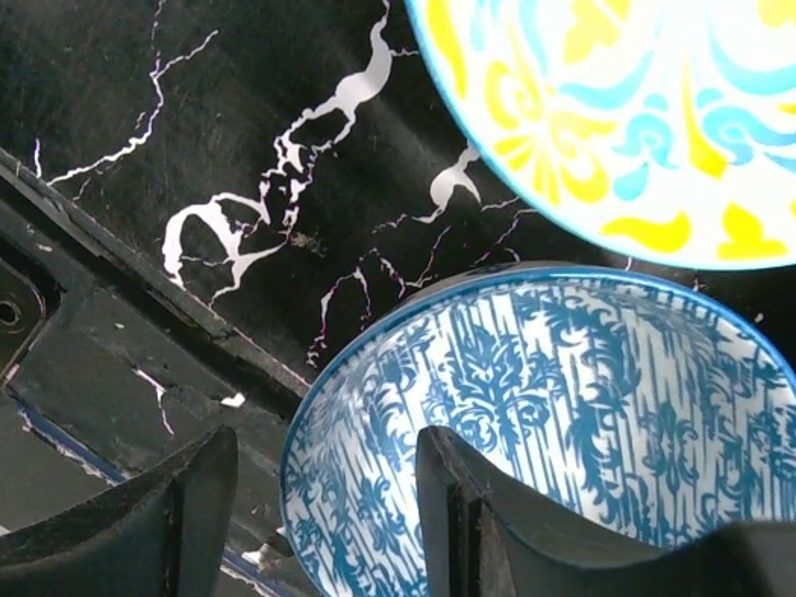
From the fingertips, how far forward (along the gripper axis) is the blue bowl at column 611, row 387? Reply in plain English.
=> Only counting the approach direction, the blue bowl at column 611, row 387 is forward of the fingertip plane by 19 mm.
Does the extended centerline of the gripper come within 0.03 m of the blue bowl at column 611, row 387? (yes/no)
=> no
